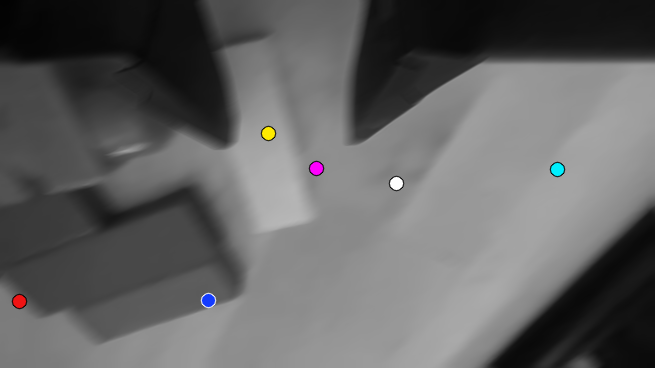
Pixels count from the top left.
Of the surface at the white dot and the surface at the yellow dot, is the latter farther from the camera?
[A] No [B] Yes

A

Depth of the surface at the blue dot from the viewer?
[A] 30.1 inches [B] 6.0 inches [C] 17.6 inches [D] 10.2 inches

B

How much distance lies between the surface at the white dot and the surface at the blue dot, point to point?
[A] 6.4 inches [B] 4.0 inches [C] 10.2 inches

B

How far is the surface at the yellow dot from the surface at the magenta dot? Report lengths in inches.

1.1 inches

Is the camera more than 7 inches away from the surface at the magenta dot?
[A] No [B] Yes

A

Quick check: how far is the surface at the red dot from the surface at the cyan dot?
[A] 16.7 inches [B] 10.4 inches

B

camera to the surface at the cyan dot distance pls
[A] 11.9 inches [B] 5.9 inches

B

